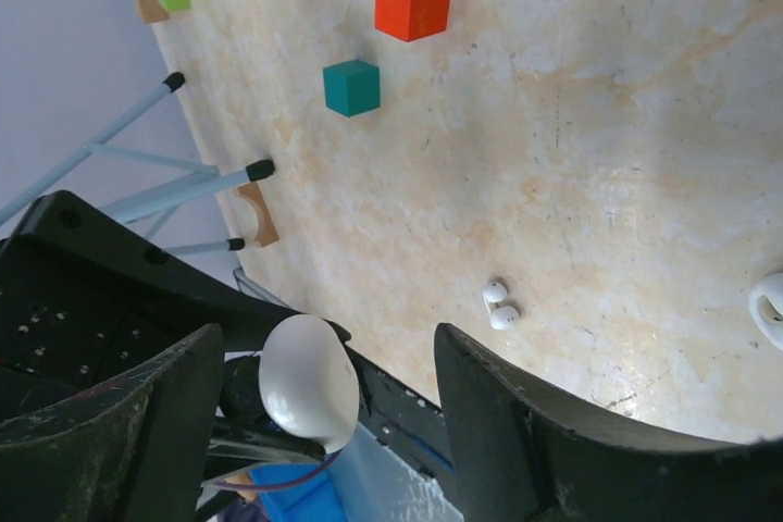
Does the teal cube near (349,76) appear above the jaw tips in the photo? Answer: yes
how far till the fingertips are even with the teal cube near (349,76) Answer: 7.0 inches
